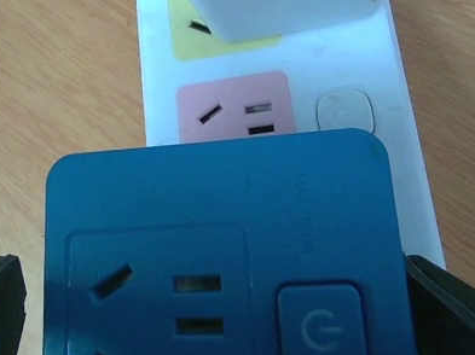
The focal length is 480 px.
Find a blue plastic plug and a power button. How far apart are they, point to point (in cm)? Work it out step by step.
Blue plastic plug: at (230, 272), depth ≈ 7.6 cm
Power button: at (320, 315), depth ≈ 7.2 cm
Difference across the image ≈ 1.4 cm
Depth difference = 7.6 - 7.2 = 0.4 cm
Straight-line distance = sqrt(difference across the image^2 + depth difference^2) = sqrt(1.4^2 + 0.4^2) = 1.5 cm
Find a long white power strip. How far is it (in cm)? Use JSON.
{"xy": [337, 76], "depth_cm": 12.3}
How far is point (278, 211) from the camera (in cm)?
7.7
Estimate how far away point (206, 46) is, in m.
0.134
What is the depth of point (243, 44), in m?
0.131
